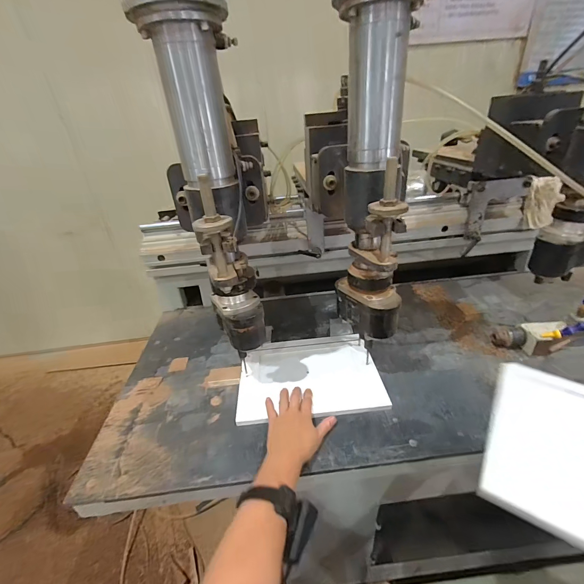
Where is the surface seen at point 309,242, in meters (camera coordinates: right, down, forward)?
(0.049, -0.136, 0.837)

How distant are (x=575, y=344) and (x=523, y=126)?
18.41 inches

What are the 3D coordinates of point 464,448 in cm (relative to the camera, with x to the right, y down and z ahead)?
(27.8, 25.2, 48.8)

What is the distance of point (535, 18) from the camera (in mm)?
1420

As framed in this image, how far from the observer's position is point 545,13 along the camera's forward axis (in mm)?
1396

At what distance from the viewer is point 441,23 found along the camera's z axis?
4.648ft

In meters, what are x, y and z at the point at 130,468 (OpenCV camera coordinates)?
(-0.269, 0.295, 0.505)

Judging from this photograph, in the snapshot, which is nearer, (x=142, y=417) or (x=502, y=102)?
(x=142, y=417)

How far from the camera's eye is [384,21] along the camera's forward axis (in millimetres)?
384

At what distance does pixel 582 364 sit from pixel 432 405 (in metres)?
0.339

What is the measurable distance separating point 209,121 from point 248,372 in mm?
470

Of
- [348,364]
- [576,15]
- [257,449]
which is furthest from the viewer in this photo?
[576,15]

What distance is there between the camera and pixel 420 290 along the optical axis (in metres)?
0.914

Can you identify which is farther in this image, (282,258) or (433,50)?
(433,50)

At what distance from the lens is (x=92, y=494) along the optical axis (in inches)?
18.62

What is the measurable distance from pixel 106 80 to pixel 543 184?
2514mm

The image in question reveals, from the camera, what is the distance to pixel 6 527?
3.575ft

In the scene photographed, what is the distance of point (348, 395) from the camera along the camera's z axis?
591 millimetres

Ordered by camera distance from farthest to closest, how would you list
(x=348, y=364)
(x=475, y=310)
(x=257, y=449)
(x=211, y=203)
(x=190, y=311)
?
(x=190, y=311) → (x=475, y=310) → (x=348, y=364) → (x=257, y=449) → (x=211, y=203)

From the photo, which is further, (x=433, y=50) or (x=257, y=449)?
(x=433, y=50)

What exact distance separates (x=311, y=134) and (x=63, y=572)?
1538 mm

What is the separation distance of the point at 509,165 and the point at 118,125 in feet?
8.050

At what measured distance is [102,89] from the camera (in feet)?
6.617
